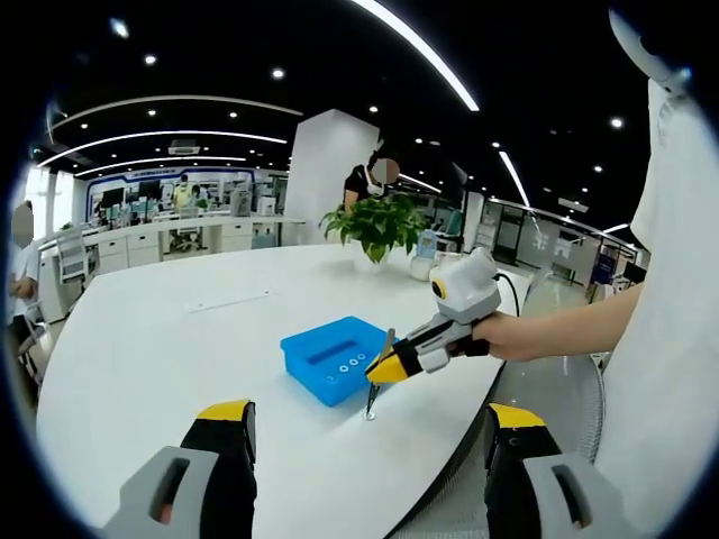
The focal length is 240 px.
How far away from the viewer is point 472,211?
5780 millimetres

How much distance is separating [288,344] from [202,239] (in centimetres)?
491.6

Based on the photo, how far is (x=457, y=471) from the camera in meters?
0.235

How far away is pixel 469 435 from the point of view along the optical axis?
0.936 feet

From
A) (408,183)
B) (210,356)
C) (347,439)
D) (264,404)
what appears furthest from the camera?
(408,183)

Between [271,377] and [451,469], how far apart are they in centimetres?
29.3

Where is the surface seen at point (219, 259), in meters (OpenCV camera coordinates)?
(-0.654, -0.133, 0.853)

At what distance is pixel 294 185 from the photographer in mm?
3384

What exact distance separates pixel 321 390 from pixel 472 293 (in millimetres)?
222

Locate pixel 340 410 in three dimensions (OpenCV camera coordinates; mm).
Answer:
(-44, 164, 295)

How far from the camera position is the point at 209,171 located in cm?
406.7

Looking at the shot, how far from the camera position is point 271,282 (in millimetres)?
708

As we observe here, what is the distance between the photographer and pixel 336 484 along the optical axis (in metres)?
0.186

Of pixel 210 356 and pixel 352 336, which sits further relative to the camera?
pixel 352 336

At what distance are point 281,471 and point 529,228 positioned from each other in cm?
645.3

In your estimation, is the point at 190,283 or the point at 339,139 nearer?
the point at 190,283

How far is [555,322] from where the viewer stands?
0.215m

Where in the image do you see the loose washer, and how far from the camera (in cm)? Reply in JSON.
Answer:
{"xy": [370, 417], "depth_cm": 29.1}

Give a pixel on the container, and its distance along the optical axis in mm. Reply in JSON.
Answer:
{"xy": [320, 383], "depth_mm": 283}
